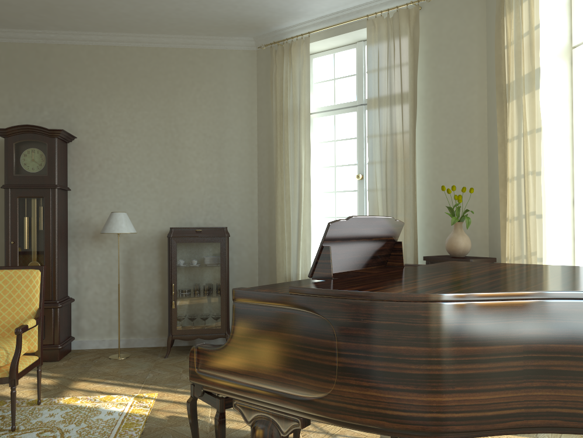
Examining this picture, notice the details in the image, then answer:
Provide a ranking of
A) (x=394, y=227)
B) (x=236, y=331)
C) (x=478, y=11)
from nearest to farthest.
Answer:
(x=236, y=331), (x=394, y=227), (x=478, y=11)

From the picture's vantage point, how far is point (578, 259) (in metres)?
3.82

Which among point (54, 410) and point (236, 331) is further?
point (54, 410)

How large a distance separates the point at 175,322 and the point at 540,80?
4073 mm

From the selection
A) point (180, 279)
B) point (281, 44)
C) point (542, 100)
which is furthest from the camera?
point (281, 44)

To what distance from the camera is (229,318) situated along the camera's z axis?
18.4 feet

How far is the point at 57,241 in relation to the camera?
5430mm

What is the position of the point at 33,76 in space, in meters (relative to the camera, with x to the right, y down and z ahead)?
(-2.93, -1.62, 5.89)

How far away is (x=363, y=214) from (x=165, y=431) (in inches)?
120

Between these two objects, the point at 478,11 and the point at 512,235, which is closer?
the point at 512,235

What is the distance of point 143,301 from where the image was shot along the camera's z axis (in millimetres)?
6002

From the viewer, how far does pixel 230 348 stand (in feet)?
6.52

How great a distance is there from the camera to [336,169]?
5874 mm

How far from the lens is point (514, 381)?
1.63m

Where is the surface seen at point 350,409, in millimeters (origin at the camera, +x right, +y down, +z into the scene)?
(190, 616, 1674)

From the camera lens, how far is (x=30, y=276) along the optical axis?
160 inches

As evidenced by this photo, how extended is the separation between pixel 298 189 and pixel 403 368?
403 centimetres

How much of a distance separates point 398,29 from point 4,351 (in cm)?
423

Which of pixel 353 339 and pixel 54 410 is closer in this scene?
pixel 353 339

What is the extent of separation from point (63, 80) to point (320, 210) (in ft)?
10.8

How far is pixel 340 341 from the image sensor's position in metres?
1.69

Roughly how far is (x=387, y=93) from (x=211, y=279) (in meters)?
2.64

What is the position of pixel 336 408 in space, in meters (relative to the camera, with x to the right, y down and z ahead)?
(0.15, 0.62, 1.70)
